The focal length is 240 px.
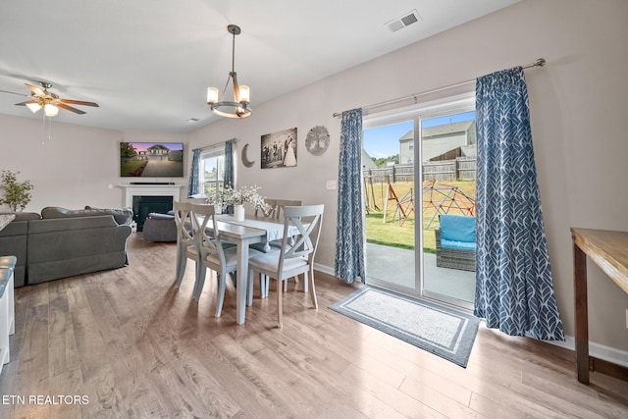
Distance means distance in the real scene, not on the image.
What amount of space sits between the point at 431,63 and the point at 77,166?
7.62 m

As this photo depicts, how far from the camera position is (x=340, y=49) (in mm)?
2648

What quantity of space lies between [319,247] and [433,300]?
1.54m

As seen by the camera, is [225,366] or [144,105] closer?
[225,366]

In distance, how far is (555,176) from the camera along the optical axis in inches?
70.8

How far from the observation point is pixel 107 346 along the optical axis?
1.69 metres

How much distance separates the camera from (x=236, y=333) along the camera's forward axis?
1.89m

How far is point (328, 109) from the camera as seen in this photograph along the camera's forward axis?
325 centimetres

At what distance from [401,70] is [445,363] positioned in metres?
2.71

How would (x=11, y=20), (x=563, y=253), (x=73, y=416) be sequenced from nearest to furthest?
(x=73, y=416), (x=563, y=253), (x=11, y=20)

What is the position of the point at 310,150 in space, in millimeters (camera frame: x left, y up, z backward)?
(49, 845, -3451)

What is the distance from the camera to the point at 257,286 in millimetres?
2869

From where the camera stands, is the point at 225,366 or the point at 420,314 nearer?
the point at 225,366

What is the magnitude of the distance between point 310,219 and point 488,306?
215 cm

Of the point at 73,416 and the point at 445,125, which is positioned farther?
the point at 445,125

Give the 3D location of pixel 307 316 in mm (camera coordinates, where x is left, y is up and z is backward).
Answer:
(57, -961, -2162)

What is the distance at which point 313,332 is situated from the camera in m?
1.93

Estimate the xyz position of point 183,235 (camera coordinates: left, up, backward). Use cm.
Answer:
(143, -29, -263)

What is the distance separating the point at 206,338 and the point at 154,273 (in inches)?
75.4

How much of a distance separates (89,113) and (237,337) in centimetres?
575

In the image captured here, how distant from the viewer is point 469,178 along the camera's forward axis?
2320 mm

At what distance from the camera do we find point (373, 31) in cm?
234

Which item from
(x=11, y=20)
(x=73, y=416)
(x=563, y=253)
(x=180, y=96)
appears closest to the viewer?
(x=73, y=416)
